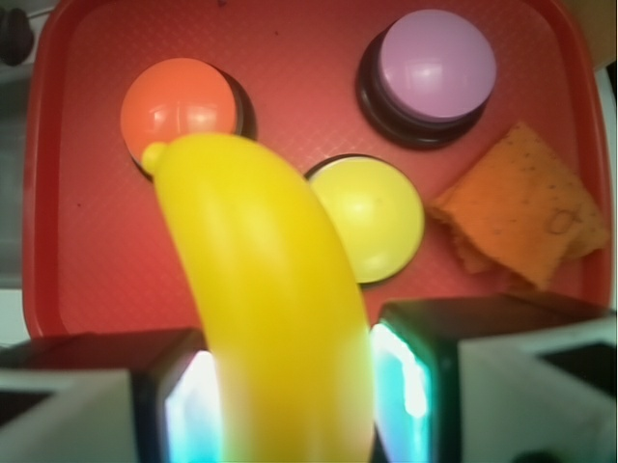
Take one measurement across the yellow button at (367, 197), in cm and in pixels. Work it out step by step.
True span ≈ 7.2 cm
Edge pixels: (347, 155), (402, 268)
Apparent span = sqrt((402 - 347)^2 + (268 - 155)^2) = 126 px
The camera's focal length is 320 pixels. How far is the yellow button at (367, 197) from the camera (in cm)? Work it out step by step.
Depth = focal length * true span / apparent span = 320 * 7.2 / 126 = 18.3 cm
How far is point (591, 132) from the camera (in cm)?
20.2
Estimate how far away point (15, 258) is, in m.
0.219
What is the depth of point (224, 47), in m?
0.213
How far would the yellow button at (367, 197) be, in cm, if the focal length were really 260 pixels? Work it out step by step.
Depth = focal length * true span / apparent span = 260 * 7.2 / 126 = 14.9 cm
